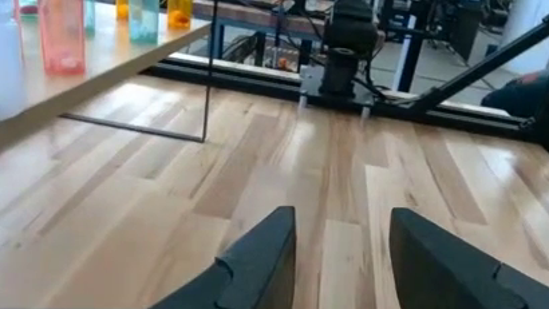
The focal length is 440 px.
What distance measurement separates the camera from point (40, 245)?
342 millimetres

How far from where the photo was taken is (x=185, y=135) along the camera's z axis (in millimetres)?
552

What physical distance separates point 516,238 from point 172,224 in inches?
13.44

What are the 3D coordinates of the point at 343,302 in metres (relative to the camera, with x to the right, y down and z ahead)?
(0.052, 0.111, 0.322)

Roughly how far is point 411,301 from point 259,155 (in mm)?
446

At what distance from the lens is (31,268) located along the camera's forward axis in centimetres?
32.0

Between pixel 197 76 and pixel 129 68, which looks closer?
pixel 129 68

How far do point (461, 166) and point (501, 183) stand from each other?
0.057m

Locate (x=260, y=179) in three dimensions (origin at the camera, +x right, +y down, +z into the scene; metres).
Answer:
(-0.014, 0.028, 0.475)

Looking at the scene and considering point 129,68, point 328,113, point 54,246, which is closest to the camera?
point 129,68

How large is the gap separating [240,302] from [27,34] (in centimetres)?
33.1

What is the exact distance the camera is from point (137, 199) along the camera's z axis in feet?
1.353

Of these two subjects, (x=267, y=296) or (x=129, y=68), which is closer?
(x=267, y=296)

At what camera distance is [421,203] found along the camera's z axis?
47.1cm

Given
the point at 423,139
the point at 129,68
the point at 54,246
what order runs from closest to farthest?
1. the point at 129,68
2. the point at 54,246
3. the point at 423,139

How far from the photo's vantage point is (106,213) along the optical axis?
38.9 centimetres

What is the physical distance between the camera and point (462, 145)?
65.4 cm

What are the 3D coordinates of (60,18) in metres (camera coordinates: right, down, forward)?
(-0.119, -0.077, 0.252)

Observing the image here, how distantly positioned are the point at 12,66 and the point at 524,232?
0.469 metres

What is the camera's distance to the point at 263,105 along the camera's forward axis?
703 mm

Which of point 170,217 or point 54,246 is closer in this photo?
point 54,246

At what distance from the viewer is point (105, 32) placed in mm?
369

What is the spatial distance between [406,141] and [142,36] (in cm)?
41.6
